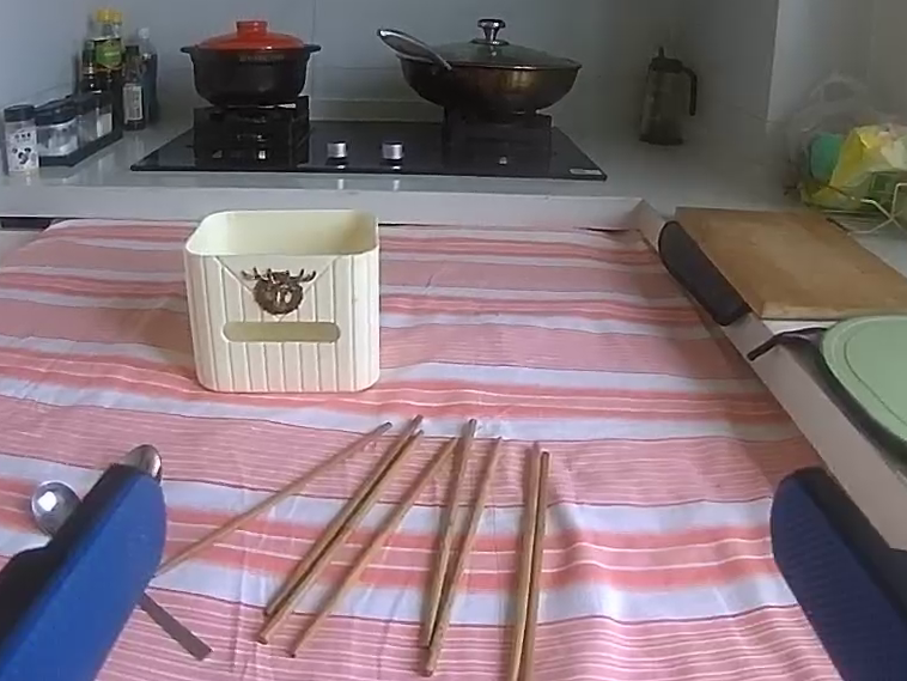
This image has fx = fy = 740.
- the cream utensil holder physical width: 15.8 centimeters
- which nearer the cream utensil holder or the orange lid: the cream utensil holder
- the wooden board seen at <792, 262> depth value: 74.8 centimeters
